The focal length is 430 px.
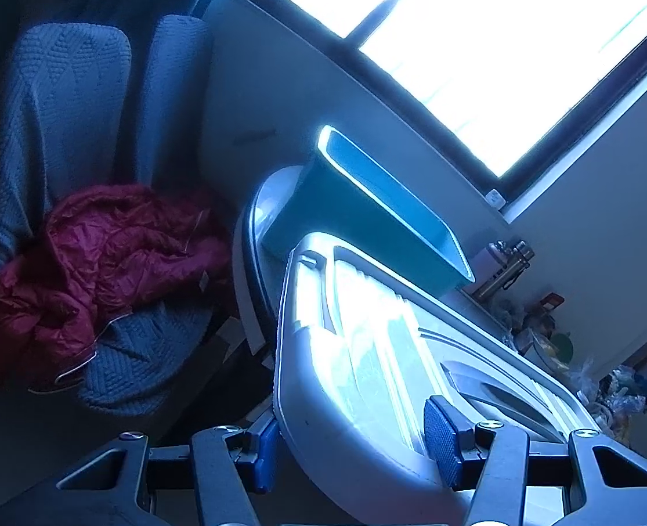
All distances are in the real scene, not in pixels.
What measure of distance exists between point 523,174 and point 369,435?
1.403 meters

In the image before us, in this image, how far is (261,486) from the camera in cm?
9.5

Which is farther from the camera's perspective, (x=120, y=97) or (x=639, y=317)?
(x=639, y=317)

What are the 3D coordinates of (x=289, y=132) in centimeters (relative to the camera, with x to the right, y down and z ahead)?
(-10.0, -37.3, 121.5)

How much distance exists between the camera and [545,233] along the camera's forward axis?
1.255 m

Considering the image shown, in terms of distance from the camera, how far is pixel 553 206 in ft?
3.997

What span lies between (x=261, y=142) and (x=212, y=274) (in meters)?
0.486

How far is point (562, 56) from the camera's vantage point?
118.6 centimetres

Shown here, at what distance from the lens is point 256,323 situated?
572 millimetres

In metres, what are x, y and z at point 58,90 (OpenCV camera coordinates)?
(-0.408, -0.270, 0.543)

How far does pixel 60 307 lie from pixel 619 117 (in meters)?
1.489

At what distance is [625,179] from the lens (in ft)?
3.721

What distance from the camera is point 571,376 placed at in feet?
3.634

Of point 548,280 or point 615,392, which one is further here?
point 615,392

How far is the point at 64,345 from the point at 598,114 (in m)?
1.562

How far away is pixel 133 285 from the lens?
768mm

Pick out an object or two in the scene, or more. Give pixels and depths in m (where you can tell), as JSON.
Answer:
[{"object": "white plastic box lid", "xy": [346, 367]}, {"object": "armchair", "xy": [79, 134], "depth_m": 0.668}, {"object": "red jacket", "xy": [96, 274], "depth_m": 0.707}]

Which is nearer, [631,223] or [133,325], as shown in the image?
[133,325]
